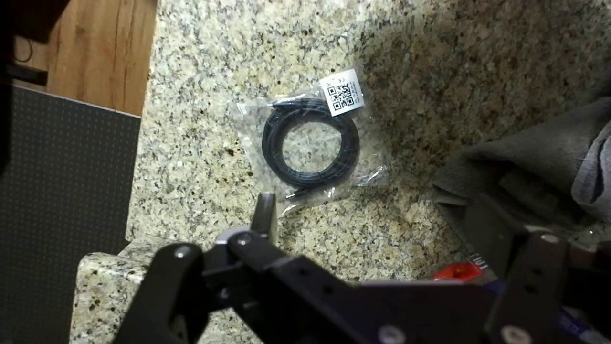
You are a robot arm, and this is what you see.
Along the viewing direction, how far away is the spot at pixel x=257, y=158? 50.2 cm
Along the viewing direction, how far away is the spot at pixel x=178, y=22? 46.5 cm
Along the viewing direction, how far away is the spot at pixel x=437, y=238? 53.6 cm
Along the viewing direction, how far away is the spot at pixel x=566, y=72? 47.6 cm
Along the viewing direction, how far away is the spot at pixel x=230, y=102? 49.0 cm
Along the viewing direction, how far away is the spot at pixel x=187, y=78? 48.2 cm
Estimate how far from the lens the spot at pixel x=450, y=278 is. 50.2 cm
